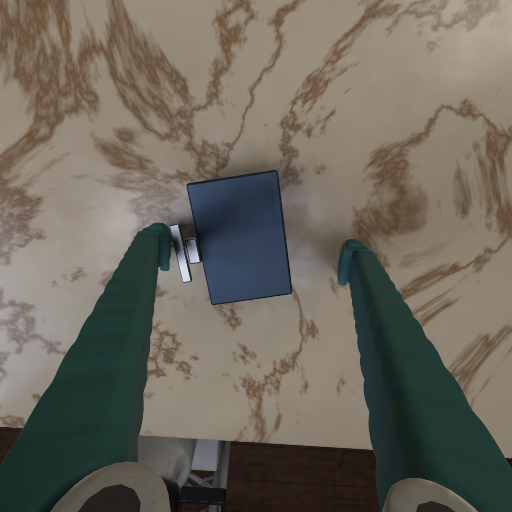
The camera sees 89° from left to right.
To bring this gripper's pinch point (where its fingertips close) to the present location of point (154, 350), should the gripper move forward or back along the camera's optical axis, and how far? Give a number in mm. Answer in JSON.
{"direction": "forward", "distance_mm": 55}

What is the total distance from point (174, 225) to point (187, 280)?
0.182ft

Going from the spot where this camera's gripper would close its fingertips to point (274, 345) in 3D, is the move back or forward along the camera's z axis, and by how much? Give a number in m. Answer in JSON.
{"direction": "forward", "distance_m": 0.055}

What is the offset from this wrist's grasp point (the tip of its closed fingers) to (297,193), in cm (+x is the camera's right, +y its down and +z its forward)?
(4.9, -6.8, 0.4)

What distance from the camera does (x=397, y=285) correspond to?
13.27 inches

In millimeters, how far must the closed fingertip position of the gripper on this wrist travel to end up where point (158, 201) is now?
129

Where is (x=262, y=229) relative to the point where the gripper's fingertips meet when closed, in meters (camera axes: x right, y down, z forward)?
(0.007, -0.021, -0.041)

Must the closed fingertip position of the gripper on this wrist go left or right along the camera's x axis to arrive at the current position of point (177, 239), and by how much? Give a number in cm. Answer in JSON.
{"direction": "left", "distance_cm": 7.5}

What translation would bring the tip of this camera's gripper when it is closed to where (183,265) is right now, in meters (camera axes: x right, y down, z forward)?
(-0.071, 0.015, -0.048)

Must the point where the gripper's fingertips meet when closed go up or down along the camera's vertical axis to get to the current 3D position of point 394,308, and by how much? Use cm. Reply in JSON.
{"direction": "down", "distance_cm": 3.3}

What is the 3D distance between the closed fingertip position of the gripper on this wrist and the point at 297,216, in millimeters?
66

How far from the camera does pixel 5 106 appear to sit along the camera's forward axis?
0.281m

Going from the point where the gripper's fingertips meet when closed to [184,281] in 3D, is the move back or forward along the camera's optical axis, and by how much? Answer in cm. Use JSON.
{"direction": "back", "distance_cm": 4.4}

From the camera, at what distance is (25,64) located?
0.271 meters

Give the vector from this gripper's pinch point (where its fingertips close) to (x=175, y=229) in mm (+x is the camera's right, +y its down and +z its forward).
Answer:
(-76, -19, -57)

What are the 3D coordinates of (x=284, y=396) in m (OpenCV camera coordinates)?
(0.042, 0.205, 0.379)

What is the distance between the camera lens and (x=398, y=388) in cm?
8.0

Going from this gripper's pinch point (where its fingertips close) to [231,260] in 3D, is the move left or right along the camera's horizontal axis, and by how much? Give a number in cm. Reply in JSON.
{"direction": "left", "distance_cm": 2.5}
